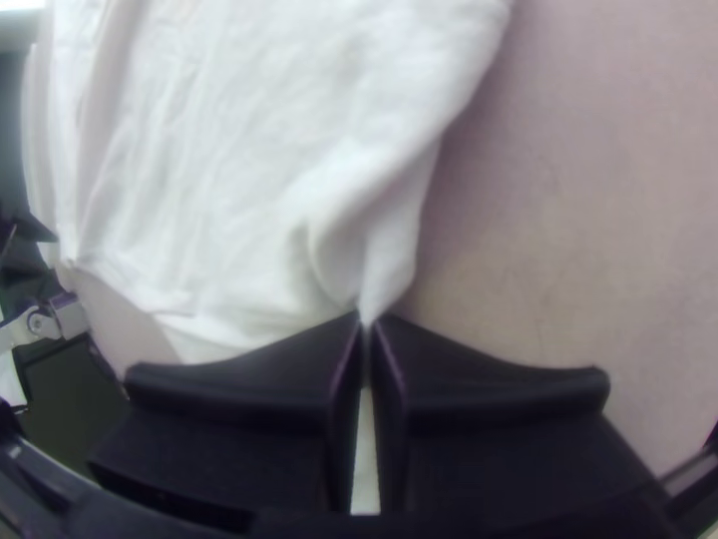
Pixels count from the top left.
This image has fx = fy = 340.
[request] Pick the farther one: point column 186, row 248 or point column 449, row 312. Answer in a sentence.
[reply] Measured from the camera, the farther of point column 186, row 248 and point column 449, row 312 is point column 186, row 248.
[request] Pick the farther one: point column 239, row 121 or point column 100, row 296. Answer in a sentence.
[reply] Measured from the camera, the farther of point column 239, row 121 and point column 100, row 296 is point column 100, row 296.
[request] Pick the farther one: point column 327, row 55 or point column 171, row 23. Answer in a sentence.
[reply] Measured from the camera, the farther of point column 327, row 55 and point column 171, row 23 is point column 171, row 23.
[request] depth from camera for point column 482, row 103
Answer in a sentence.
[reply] The estimated depth of point column 482, row 103 from the camera is 77 millimetres.
